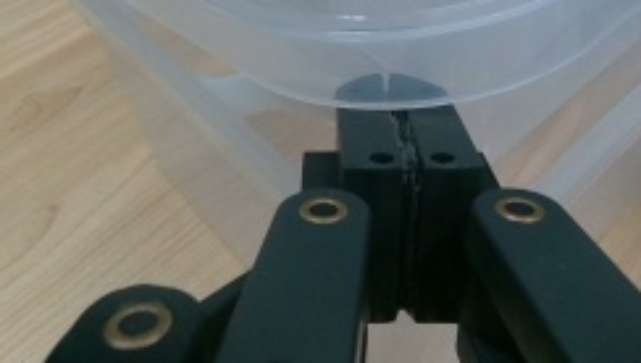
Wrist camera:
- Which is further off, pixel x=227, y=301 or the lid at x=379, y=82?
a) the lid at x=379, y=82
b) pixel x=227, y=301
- a) the lid at x=379, y=82
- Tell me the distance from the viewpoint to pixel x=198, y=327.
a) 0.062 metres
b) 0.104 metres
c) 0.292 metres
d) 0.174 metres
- a) 0.062 metres
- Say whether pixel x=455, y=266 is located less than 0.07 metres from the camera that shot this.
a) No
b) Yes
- a) No
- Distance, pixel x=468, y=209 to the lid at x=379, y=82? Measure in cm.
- 2.9 centimetres.
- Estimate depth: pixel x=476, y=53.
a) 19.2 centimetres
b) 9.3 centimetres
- b) 9.3 centimetres
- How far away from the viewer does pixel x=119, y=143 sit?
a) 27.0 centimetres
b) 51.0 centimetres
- a) 27.0 centimetres
